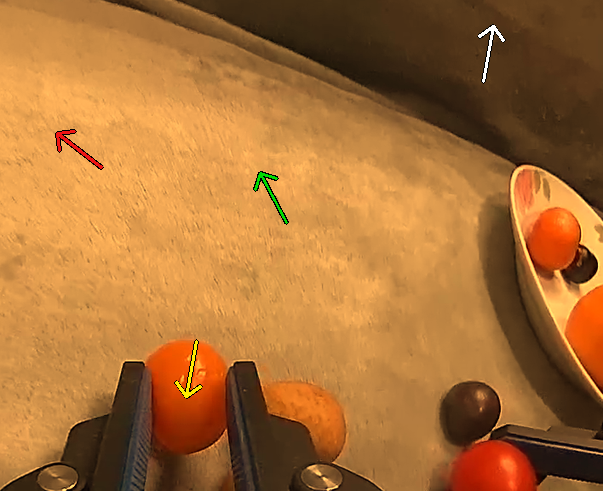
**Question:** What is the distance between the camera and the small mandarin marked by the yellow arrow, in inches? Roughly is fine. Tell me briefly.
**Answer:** Roughly 5 inches.

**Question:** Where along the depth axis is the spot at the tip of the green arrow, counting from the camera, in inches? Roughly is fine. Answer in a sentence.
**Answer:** That's 8 inches.

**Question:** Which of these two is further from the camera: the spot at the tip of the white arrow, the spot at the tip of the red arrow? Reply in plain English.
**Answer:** The spot at the tip of the white arrow, by depth.

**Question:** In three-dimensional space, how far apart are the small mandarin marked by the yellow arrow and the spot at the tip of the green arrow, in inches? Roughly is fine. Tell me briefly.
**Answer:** 5 inches

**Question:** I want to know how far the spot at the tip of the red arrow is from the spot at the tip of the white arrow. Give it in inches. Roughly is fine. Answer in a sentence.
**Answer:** My estimate is 10 inches.

